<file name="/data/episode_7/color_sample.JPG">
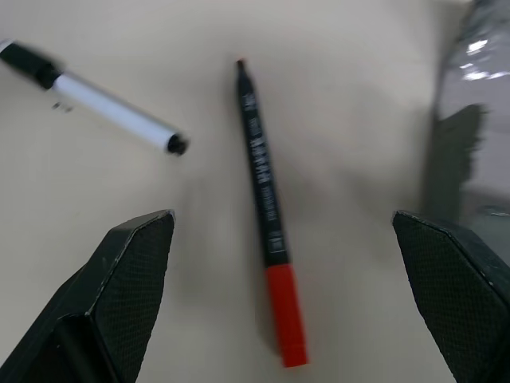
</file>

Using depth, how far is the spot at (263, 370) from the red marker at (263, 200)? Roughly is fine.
They're about 0.06 m apart.
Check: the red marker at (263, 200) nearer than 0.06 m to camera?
No
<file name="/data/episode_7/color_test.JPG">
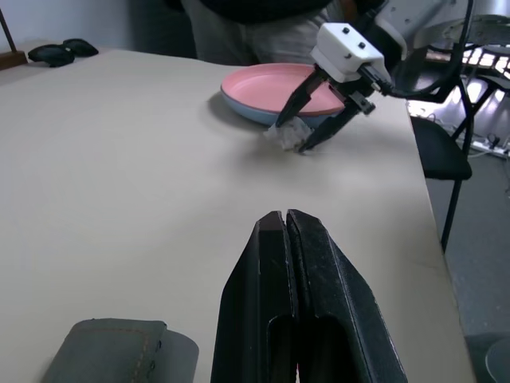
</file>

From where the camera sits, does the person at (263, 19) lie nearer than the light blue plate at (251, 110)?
No
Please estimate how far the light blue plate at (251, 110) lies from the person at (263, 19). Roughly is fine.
Close to 0.50 m.
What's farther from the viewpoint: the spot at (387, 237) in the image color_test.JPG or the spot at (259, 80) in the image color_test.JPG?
The spot at (259, 80) in the image color_test.JPG, it's more distant.
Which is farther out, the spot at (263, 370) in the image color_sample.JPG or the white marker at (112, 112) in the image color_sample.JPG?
The white marker at (112, 112) in the image color_sample.JPG is further away.
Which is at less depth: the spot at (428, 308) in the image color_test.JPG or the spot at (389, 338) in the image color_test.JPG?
The spot at (389, 338) in the image color_test.JPG, it seems.
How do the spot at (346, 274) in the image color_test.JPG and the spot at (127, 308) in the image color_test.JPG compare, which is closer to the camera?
The spot at (346, 274) in the image color_test.JPG is closest.
